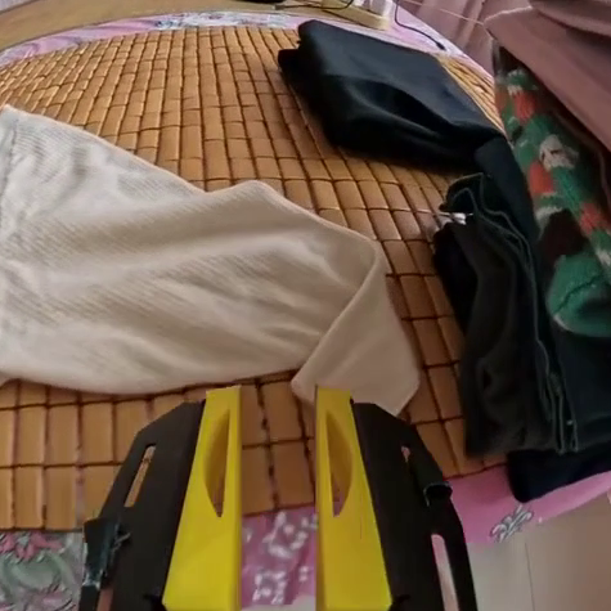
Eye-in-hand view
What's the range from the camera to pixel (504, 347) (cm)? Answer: 23.0 cm.
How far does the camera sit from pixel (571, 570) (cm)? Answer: 67.5 cm.
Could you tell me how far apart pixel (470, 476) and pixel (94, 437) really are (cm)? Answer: 25.4 cm.
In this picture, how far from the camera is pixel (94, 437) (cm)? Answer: 18.9 cm.
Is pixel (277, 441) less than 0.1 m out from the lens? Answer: No.
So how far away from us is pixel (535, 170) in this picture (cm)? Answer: 20.2 cm.
